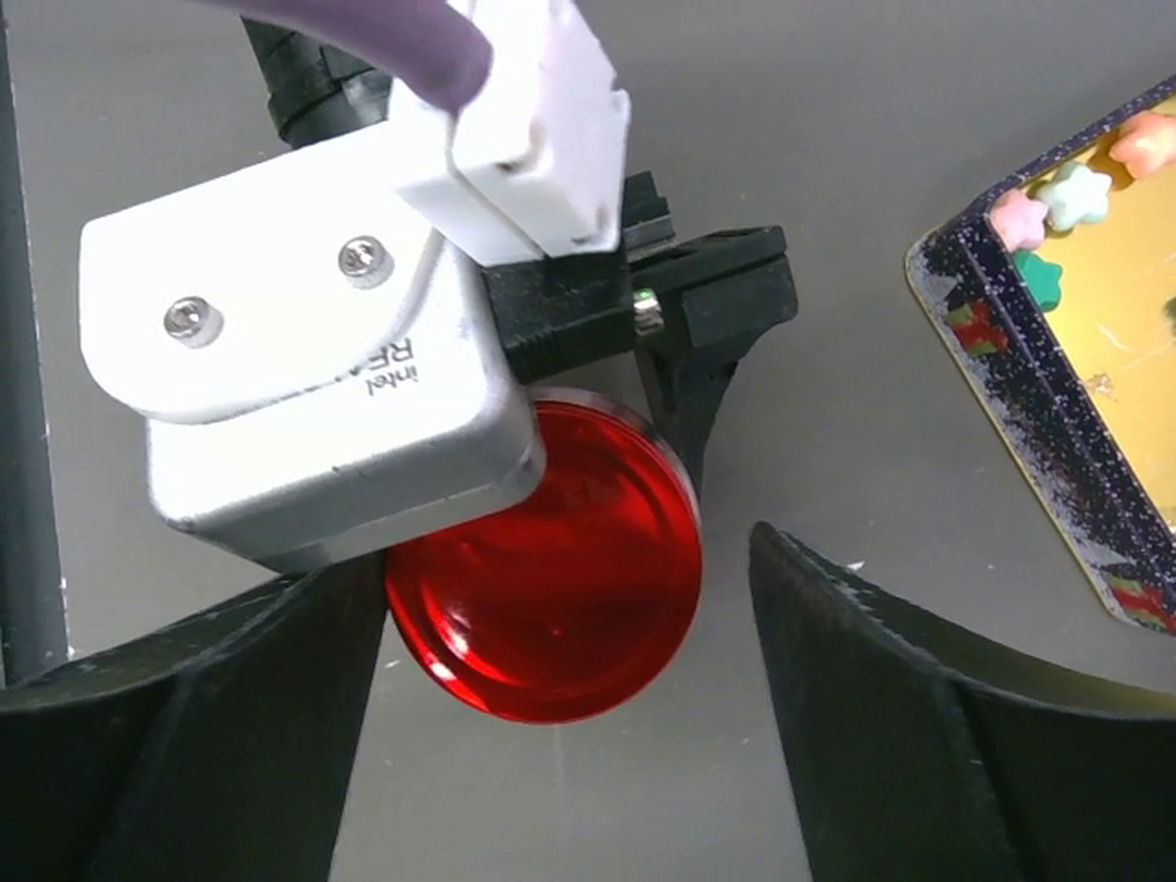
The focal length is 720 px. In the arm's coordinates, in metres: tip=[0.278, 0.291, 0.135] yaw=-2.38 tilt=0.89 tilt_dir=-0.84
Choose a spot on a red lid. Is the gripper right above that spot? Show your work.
Red lid: at (544, 607)
Going straight down, the gripper lands at: (569, 544)
Offset right in the picture ≈ -0.005 m
Offset up in the picture ≈ -0.012 m
Picture right, in the arm's axes = (cos(yaw), sin(yaw)) = (cos(-2.38), sin(-2.38)) = (-0.724, -0.690)
Picture up, in the arm's axes = (-sin(yaw), cos(yaw)) = (0.690, -0.724)
Move = offset right × picture right + offset up × picture up = -0.005 × (-0.724, -0.690) + (-0.012) × (0.690, -0.724) = (-0.005, 0.012) m
New position = tip + move = (0.278, 0.291) + (-0.005, 0.012) = (0.273, 0.303) m
Length of the move = √((-0.005)² + 0.012²) = 0.013 m
Lined up (within 0.02 m)? 0.013 < 0.02, so yes
